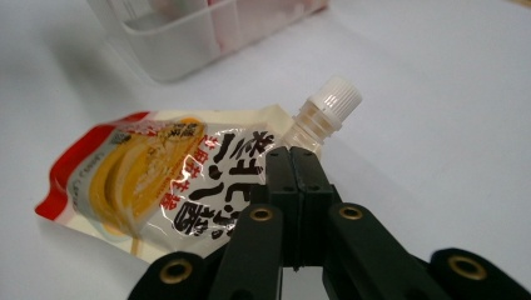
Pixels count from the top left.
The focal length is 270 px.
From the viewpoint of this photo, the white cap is 10 centimetres away.
